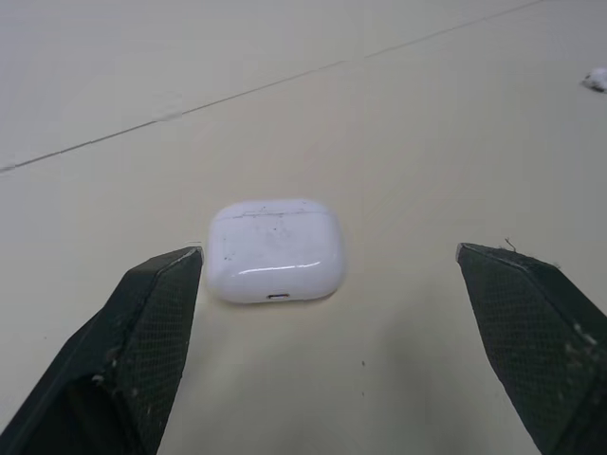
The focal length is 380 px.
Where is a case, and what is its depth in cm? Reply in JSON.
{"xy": [275, 250], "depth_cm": 13.8}
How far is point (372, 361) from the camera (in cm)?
12.8
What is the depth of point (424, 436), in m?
0.102
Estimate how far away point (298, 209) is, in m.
0.151
